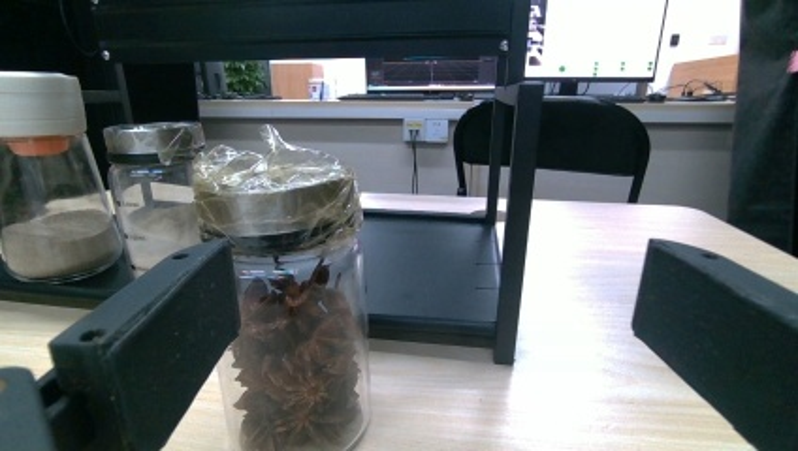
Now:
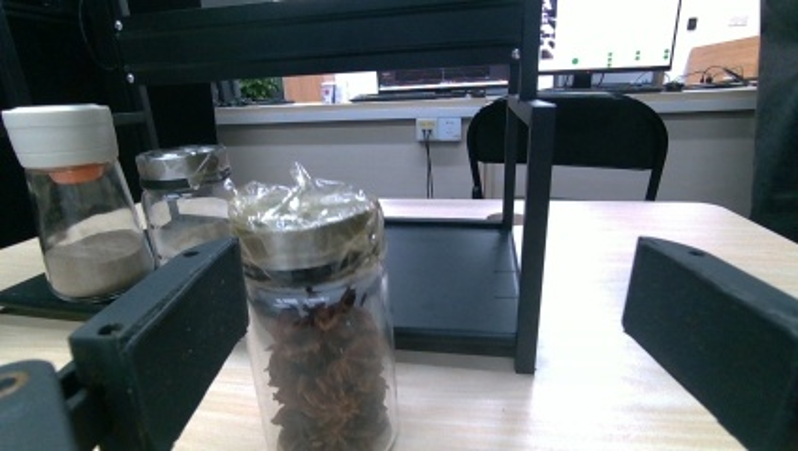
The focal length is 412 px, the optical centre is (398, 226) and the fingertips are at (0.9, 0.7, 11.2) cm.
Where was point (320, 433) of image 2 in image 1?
[286, 417]
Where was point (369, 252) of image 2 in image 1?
[343, 223]
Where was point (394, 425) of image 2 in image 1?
[365, 413]
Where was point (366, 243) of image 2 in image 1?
[339, 212]
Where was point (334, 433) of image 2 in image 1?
[300, 417]
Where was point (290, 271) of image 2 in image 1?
[256, 238]
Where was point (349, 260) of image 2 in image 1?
[320, 228]
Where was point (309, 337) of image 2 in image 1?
[276, 313]
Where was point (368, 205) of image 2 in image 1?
[344, 173]
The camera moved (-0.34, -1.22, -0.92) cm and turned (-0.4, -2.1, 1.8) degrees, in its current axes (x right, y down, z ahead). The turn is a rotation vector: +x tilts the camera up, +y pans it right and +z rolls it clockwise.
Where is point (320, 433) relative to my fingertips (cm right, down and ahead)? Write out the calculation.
Match in image 1: (286, 417)
Lens distortion: small
With the camera's turn undone = (286, 417) rotated by (0.4, 2.1, -1.8) degrees = (308, 415)
Disparity in y = 415 - 433 = -18 px
Pixels from centre = 415 - 226 = 189 px
Depth = (focal length * move down - pixels from centre * move ahead) / disparity = (412 * (-1.22) - 189 * (-0.92)) / (-18) = (-502.64 - (-173.88)) / (-18) = -328.76 / (-18) = 18.3 cm
Right of the camera = (x - centre x) * depth / focal length = (320 - 398) * 18.3 / 412 = -3.5 cm
Down from the camera = (y - centre y) * depth / focal length = (433 - 226) * 18.3 / 412 = 9.2 cm
Offset = (right, down, depth) - fingertips = (-3.5, 9.2, 18.3) - (0.9, 0.7, 11.2) = (-4.4, 8.5, 7.1) cm
Between the fingers? no
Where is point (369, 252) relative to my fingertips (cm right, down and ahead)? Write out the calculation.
Match in image 1: (343, 223)
Lens distortion: small
With the camera's turn undone = (343, 223) rotated by (0.4, 2.1, -1.8) degrees = (358, 222)
Disparity in y = 222 - 252 = -30 px
Pixels from centre = 222 - 226 = -4 px
Depth = (focal length * move down - pixels from centre * move ahead) / disparity = (412 * (-1.22) - (-4) * (-0.92)) / (-30) = (-502.64 - 3.68) / (-30) = -506.32 / (-30) = 16.9 cm
Right of the camera = (x - centre x) * depth / focal length = (369 - 398) * 16.9 / 412 = -1.2 cm
Down from the camera = (y - centre y) * depth / focal length = (252 - 226) * 16.9 / 412 = 1.1 cm
Offset = (right, down, depth) - fingertips = (-1.2, 1.1, 16.9) - (0.9, 0.7, 11.2) = (-2.1, 0.4, 5.7) cm
Between the fingers? no
